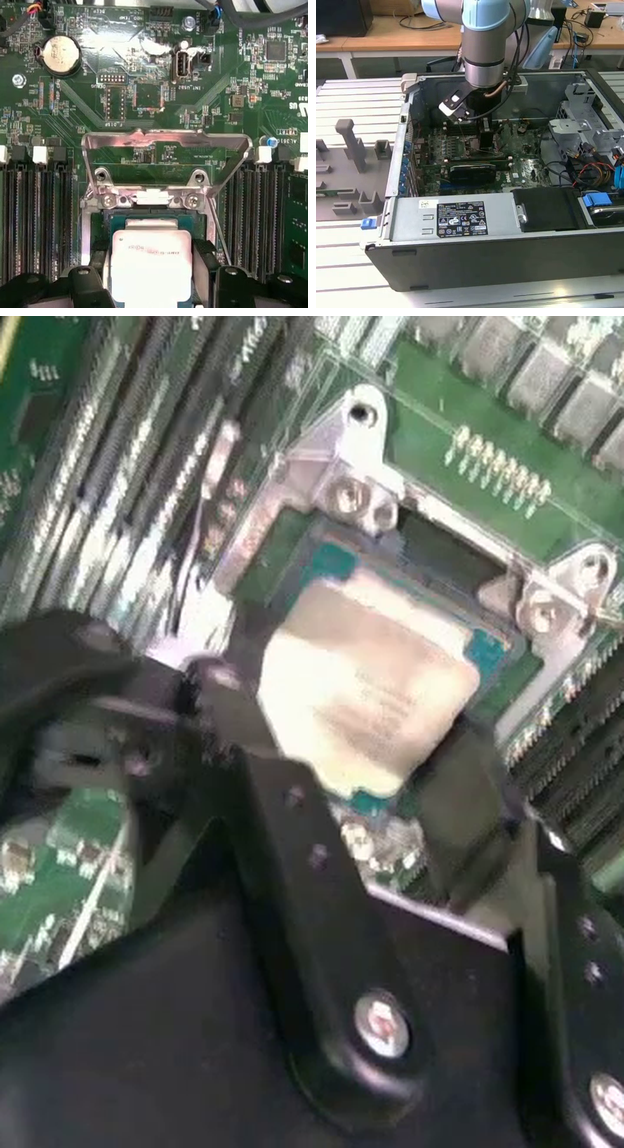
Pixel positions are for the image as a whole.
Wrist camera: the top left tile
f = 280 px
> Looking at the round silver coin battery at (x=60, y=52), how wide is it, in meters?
0.02
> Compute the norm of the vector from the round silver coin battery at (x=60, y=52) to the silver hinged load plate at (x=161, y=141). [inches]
3
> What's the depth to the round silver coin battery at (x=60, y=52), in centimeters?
15
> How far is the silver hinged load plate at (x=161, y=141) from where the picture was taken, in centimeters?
16
